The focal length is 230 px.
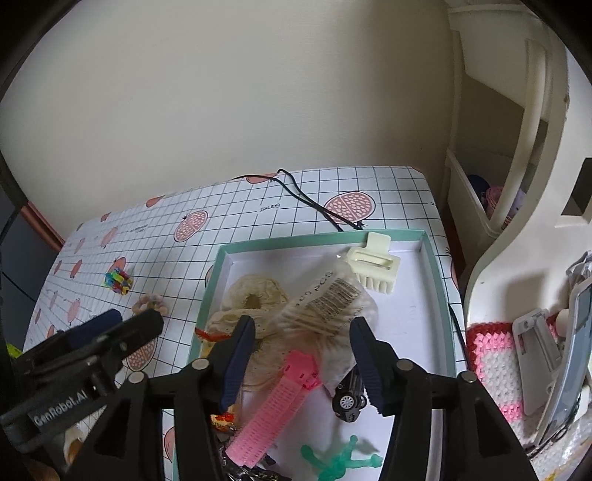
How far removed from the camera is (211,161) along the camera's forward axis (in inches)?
17.55

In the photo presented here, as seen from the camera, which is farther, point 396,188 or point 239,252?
point 396,188

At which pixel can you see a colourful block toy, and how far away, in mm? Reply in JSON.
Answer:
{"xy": [118, 282], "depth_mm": 279}

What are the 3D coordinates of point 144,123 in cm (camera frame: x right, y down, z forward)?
(-35.4, -31.4, 35.8)

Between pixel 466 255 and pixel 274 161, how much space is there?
1.314 feet

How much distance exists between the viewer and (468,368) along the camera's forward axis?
0.489 feet

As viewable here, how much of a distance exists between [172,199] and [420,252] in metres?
0.469

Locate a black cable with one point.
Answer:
[311,202]

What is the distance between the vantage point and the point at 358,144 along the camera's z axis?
37.4cm

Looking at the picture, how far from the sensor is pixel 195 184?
0.504 m

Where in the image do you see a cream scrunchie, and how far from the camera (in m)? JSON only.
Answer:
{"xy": [259, 292], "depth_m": 0.212}

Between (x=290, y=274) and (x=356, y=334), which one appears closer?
(x=356, y=334)

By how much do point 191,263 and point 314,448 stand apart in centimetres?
27.5

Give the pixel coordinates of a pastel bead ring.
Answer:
(150, 305)

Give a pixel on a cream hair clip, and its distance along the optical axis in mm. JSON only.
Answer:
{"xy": [374, 266], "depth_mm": 197}

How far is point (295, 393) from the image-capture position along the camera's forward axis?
0.149 meters

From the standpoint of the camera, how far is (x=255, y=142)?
0.403m

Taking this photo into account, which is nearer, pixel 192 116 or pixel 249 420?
pixel 249 420

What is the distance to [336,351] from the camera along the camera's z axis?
5.29 inches

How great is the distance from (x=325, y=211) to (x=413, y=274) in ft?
0.461

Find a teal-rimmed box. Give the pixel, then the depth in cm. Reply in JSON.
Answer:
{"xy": [318, 237], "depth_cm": 23.5}

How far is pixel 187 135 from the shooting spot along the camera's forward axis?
1.286ft

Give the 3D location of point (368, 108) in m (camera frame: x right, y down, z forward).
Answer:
(0.116, -0.258, 0.312)
